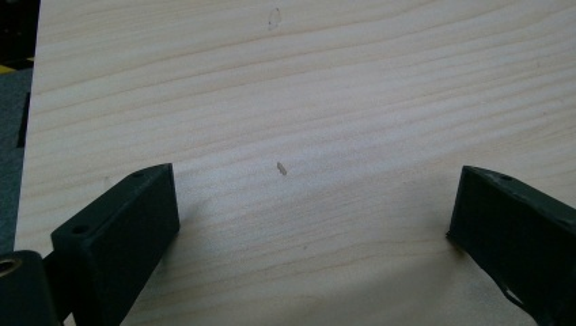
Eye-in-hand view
Prompt: For this image, determine the depth of the surface at <463, 174>.
(A) 0.048 m (B) 0.079 m
Response: (B) 0.079 m

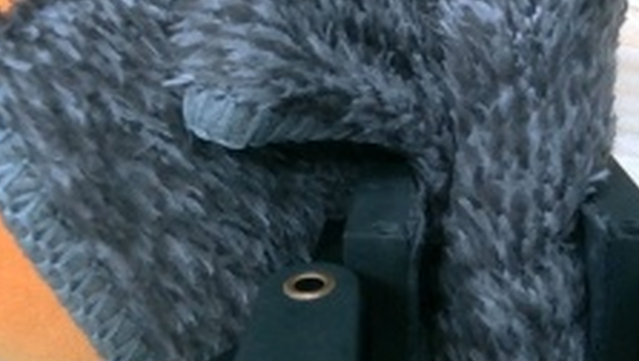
Prompt: For this image, determine the depth of the surface at <356, 210>.
(A) 0.082 m (B) 0.134 m
Response: (A) 0.082 m

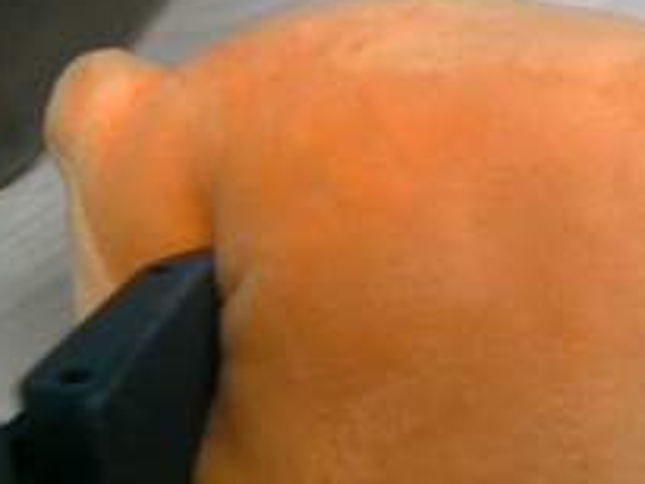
Prompt: For this image, determine the depth of the surface at <155, 388>.
(A) 0.165 m (B) 0.077 m (C) 0.112 m
Response: (B) 0.077 m

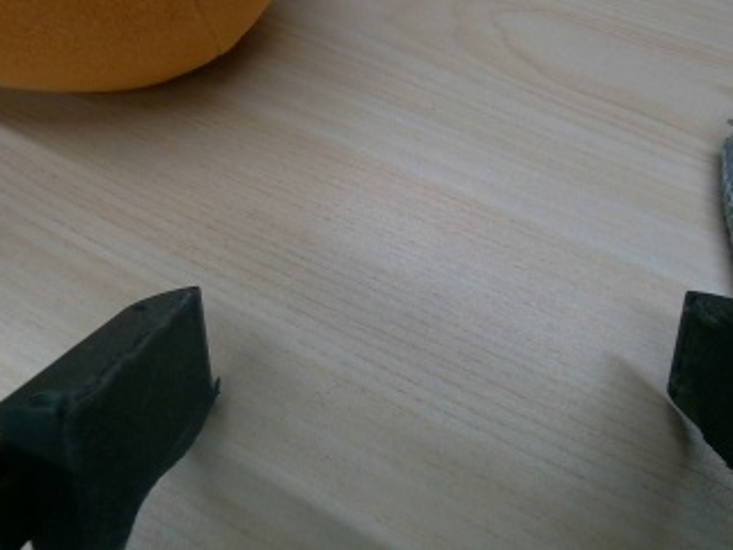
Prompt: For this image, determine the depth of the surface at <560, 292>.
(A) 0.070 m (B) 0.045 m (C) 0.109 m (D) 0.170 m
Response: (C) 0.109 m

